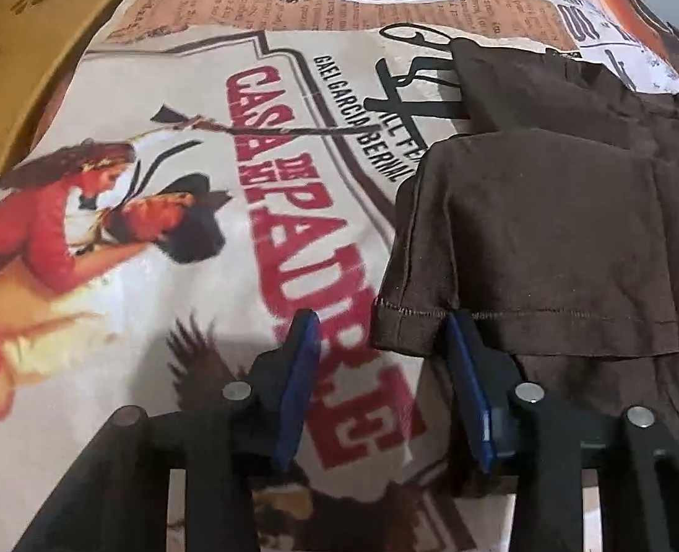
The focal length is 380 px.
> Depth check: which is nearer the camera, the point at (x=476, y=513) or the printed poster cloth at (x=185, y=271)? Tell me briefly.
Pretty sure it's the point at (x=476, y=513).
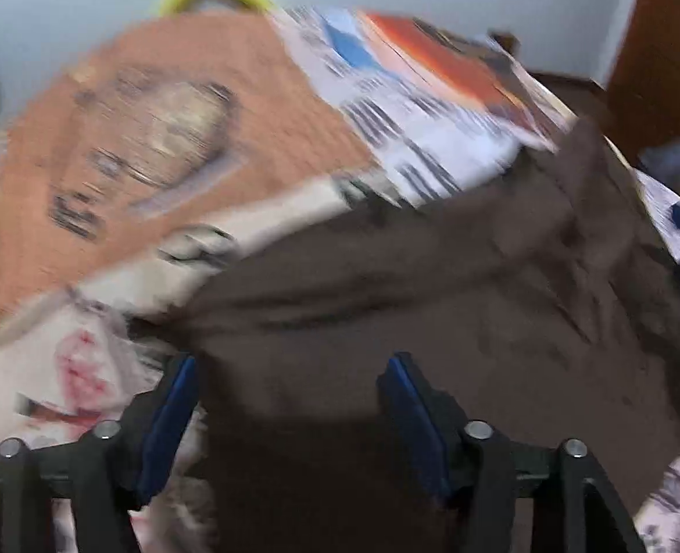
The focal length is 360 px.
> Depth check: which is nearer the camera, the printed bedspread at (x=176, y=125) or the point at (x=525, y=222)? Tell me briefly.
Pretty sure it's the point at (x=525, y=222).
